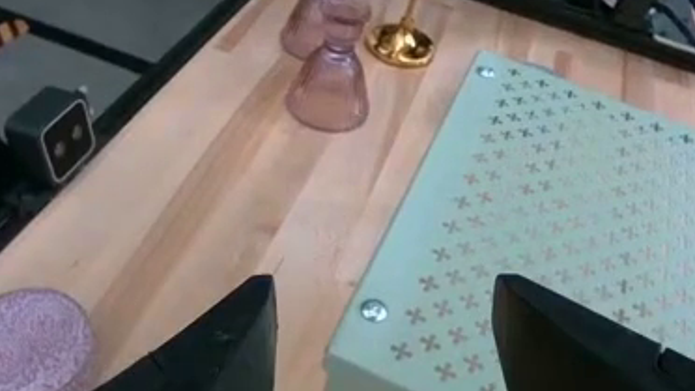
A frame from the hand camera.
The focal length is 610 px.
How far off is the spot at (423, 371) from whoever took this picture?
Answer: It's about 20.2cm away.
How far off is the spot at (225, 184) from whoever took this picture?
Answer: It's about 42.8cm away.
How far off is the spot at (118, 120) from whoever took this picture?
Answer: It's about 45.1cm away.
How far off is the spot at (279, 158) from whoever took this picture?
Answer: It's about 45.6cm away.
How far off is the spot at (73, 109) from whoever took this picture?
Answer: It's about 38.0cm away.
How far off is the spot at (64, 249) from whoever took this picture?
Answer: It's about 36.7cm away.
